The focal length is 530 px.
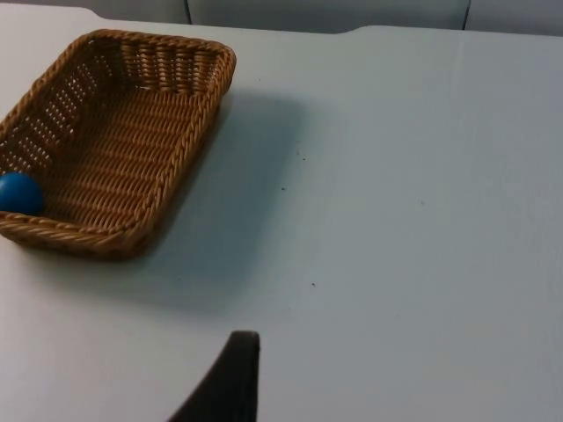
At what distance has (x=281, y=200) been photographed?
0.517 metres

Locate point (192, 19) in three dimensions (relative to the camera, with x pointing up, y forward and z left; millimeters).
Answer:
(312, 815, 133)

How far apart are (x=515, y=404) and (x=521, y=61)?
0.450 meters

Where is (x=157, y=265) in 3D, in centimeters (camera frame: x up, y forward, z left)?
(-3.5, 46.9, 10.8)

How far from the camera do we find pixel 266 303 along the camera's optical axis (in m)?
0.440

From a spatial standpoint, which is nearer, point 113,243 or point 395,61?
point 113,243

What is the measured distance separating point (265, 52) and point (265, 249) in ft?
1.069

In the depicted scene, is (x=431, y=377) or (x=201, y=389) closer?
(x=201, y=389)

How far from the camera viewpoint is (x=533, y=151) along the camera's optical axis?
1.808 ft

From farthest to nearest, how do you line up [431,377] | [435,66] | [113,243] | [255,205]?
[435,66] → [255,205] → [113,243] → [431,377]

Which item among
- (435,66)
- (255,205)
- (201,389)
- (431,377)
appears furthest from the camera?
(435,66)

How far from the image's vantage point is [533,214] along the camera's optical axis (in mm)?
494

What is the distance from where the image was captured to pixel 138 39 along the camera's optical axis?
0.600 metres

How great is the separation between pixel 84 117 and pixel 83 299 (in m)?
0.239

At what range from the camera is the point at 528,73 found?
25.32 inches

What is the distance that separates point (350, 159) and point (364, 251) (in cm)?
12.2

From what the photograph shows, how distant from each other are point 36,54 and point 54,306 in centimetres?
40.6

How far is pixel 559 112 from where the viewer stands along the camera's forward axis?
0.592 meters

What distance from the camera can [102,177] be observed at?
53.6 cm

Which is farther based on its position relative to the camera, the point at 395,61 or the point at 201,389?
the point at 395,61

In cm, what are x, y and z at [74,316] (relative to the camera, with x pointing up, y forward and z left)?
(-7.3, 43.7, 16.7)

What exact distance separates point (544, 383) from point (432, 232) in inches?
6.04

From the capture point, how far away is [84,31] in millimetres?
736
